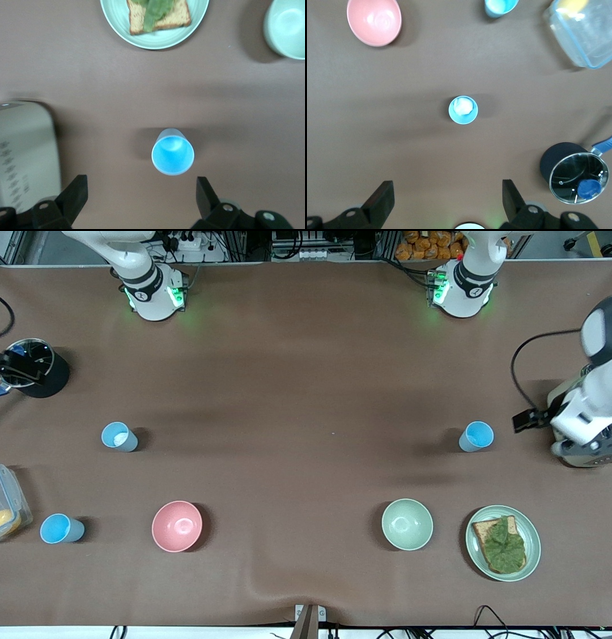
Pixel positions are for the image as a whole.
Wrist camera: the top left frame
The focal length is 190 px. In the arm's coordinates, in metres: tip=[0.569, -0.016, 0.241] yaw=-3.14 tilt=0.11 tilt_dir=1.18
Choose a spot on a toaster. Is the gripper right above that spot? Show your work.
Toaster: pixel (26, 152)
Going straight down, the gripper lands at: (154, 123)
Error right in the picture ≈ -0.219 m
Error up in the picture ≈ -0.026 m
Picture right, in the arm's axes = (cos(yaw), sin(yaw)) = (cos(-3.14), sin(-3.14)) = (-1.000, -0.002)
Picture up, in the arm's axes = (-sin(yaw), cos(yaw)) = (0.002, -1.000)
Move = error right * picture right + error up * picture up = -0.219 * (-1.000, -0.002) + (-0.026) * (0.002, -1.000) = (0.219, 0.026) m
Goal = tip + move = (0.569, -0.016) + (0.219, 0.026) = (0.788, 0.010) m
Distance to move = sqrt(0.219^2 + 0.026^2) = 0.221 m
Lined up (within 0.02 m)? 0.221 >= 0.02, so no
